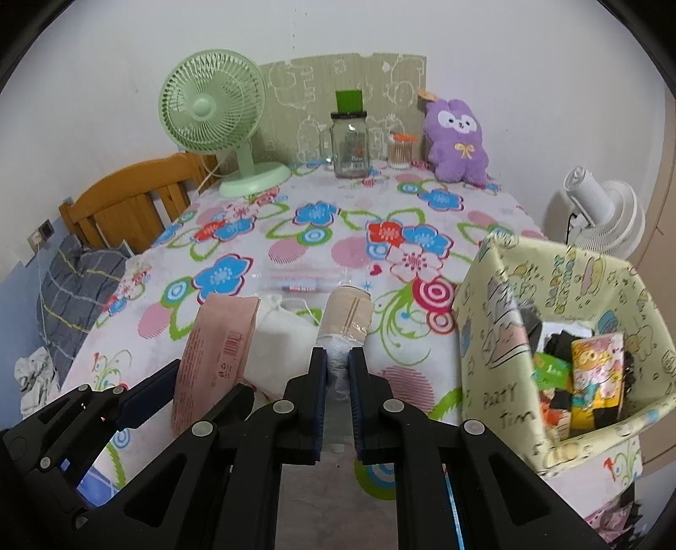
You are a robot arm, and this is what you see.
The beige roll at pixel (x=348, y=317) sits 5.3 in from the camera.
The segment joining the beige roll at pixel (x=348, y=317) and the white pouch at pixel (x=281, y=351) has a length of 3.5 in.
The depth of the white pouch at pixel (x=281, y=351) is 7.9 in.
The distance of the point at (x=260, y=339) from the point at (x=438, y=251) is about 9.2 in.
Taking depth into account, the point at (x=347, y=365) and the point at (x=464, y=101) are 26.1 in apart.
The camera is separated from the point at (x=438, y=251) by 12.1 in.
The estimated depth of the point at (x=347, y=365) from the camera is 4.6 in.
Of the point at (x=495, y=159) and the point at (x=260, y=339), nearest the camera position is the point at (x=260, y=339).
